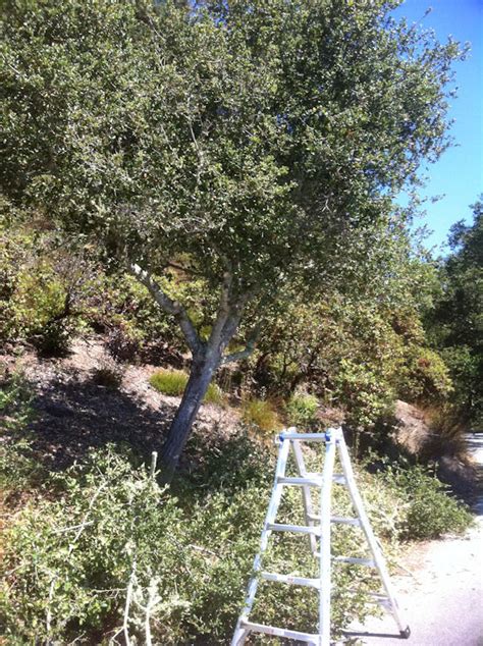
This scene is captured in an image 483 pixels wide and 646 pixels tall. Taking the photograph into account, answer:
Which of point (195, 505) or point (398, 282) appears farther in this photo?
point (398, 282)

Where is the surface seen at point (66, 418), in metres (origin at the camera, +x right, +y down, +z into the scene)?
(-2.11, 1.15, 6.48)

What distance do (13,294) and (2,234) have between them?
0.93 meters

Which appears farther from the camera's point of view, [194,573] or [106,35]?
[106,35]

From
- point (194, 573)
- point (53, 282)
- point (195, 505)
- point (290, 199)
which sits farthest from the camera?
point (53, 282)

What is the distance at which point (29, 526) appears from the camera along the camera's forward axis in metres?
3.58

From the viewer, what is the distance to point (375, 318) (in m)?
9.29

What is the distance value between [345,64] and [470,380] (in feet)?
40.0

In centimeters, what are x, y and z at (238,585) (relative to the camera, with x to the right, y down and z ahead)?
(-2, 166, 339)

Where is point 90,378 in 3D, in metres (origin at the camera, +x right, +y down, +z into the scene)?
(-2.23, 0.82, 7.90)

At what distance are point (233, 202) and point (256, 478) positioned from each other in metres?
2.84

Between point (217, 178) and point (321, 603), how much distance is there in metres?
3.48

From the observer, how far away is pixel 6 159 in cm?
511

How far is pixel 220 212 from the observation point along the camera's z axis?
4961 millimetres

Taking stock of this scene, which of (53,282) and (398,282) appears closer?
(398,282)

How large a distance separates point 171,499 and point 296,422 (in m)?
5.68

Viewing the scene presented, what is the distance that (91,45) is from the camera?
17.1 ft

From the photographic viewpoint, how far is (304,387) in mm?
11016

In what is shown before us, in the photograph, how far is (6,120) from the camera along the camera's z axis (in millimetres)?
4758

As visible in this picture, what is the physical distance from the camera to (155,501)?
374 cm

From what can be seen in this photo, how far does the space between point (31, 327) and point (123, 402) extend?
5.43 ft

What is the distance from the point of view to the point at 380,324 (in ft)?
33.9

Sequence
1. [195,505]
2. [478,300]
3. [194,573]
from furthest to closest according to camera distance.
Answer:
[478,300], [195,505], [194,573]
